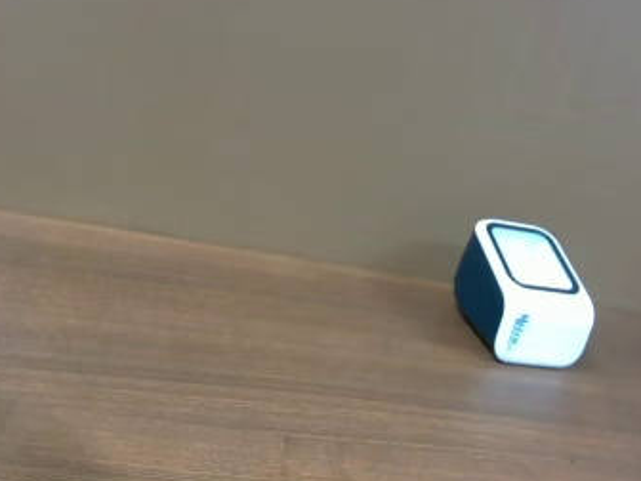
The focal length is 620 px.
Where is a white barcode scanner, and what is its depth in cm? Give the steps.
Position in the image: (519, 289)
Edges: (454, 283), (591, 306)
Apparent span = √((591 - 454)² + (306 - 283)²) = 139 px
Real span ≈ 11.8 cm
Distance = focal length · real span / apparent span = 620 · 11.8 / 139 = 52.6 cm
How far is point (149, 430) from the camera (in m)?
0.375
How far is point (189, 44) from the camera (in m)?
0.537
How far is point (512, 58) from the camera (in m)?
0.551
